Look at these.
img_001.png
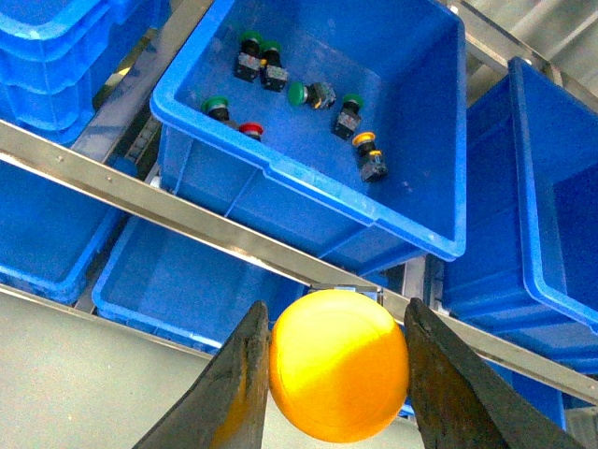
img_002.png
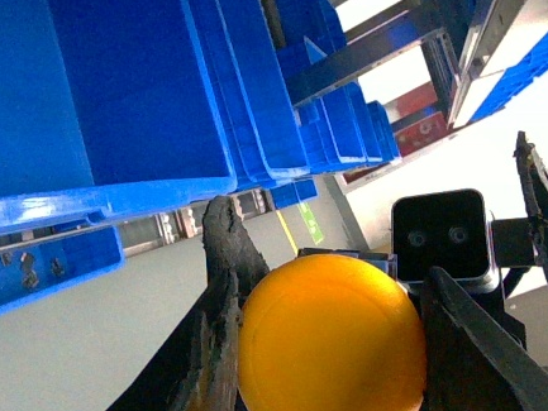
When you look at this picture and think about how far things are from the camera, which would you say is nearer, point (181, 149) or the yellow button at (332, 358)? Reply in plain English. The yellow button at (332, 358) is the nearer one.
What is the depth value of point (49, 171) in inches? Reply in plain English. Roughly 20.4 inches from the viewpoint.
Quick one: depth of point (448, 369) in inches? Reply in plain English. Around 3.2 inches.
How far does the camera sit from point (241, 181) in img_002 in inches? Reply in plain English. Maybe 26.0 inches.
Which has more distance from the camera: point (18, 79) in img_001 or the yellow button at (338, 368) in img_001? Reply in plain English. Point (18, 79) in img_001 is farther.
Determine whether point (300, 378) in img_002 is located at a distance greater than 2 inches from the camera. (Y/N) Y
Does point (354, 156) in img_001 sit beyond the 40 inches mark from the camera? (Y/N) N
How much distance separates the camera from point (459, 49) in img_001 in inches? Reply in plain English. The depth is 23.0 inches.
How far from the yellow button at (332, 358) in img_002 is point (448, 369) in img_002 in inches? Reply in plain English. They're about 0.8 inches apart.
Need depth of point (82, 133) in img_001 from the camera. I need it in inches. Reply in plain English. I'd say 15.8 inches.
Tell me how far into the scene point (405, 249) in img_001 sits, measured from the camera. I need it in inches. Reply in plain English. Looks like 16.5 inches.
